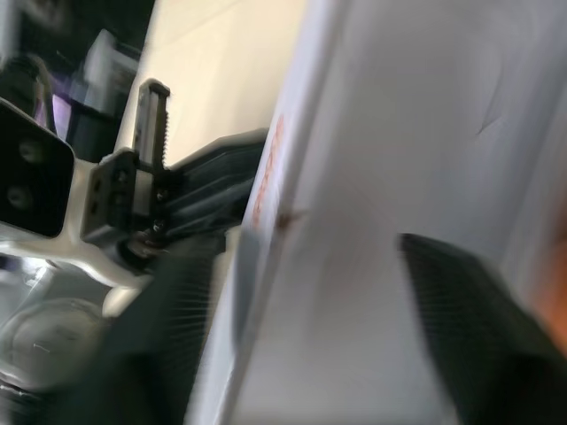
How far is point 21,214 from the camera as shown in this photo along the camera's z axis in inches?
4.96

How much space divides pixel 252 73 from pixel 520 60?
0.699 feet

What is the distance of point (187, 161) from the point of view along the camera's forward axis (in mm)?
148

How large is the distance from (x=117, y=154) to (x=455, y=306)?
13.8 cm

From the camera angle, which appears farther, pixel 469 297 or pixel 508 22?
pixel 508 22

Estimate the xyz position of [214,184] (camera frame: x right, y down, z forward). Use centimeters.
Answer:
(-2.4, -1.0, 13.4)

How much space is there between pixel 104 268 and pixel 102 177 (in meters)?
0.041

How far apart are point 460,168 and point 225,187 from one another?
3.47 inches

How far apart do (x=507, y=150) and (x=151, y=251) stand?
15.2cm

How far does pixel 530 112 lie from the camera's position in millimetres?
129

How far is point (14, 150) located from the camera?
0.127m

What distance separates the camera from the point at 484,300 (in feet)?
0.221

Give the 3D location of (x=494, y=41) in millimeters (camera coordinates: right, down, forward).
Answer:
(88, -70, 141)

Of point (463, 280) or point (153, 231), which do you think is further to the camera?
point (153, 231)

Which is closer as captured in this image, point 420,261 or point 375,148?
point 420,261

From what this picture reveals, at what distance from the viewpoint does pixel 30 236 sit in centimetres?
13.1

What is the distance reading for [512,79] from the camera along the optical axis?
0.135 meters

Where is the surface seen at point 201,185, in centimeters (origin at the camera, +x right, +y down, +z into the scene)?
(-3.1, -1.1, 13.9)

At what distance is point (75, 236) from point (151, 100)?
0.227 feet

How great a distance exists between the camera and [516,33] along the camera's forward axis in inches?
5.41

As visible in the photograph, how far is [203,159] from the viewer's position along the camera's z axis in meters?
0.141
